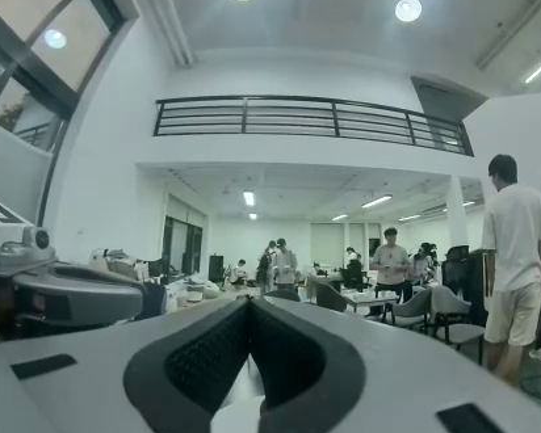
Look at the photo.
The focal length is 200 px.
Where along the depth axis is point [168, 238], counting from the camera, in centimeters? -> approximately 462.1 cm
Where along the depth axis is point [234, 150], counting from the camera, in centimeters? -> approximately 288.5 cm
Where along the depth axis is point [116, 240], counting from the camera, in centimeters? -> approximately 247.7 cm
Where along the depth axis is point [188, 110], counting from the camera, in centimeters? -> approximately 315.3 cm
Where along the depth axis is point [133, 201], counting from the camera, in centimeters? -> approximately 282.8 cm
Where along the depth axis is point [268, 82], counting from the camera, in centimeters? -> approximately 346.1 cm
